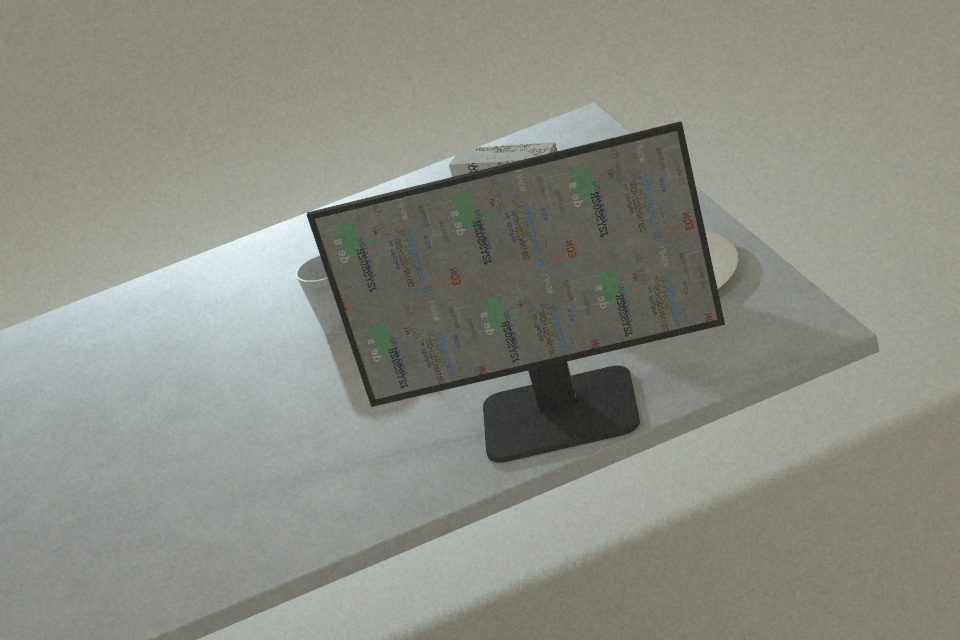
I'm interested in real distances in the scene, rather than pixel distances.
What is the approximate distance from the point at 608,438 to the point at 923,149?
2.064 metres

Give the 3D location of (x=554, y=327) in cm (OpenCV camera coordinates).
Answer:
(10.3, 1.0, 253.5)

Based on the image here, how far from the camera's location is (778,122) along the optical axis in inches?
182.13

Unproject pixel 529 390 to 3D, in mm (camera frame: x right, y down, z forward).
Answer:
(72, 103, 2672)

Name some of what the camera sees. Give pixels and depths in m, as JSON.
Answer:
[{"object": "monitor", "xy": [526, 283], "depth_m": 2.498}]

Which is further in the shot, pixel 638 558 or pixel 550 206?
pixel 638 558

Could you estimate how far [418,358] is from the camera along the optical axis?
8.373 feet

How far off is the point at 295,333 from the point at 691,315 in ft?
2.511

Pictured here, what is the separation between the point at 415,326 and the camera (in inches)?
99.44

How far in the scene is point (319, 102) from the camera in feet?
18.013

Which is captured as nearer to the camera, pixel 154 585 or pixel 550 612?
pixel 154 585

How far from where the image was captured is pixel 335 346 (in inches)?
115.86

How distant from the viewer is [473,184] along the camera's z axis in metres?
2.420

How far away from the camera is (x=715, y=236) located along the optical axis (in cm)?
290.9

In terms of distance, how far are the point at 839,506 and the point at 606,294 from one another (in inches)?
38.36

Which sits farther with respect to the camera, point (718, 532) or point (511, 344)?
point (718, 532)

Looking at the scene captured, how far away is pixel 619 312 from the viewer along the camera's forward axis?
2.526 metres

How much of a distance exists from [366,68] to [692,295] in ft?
10.702
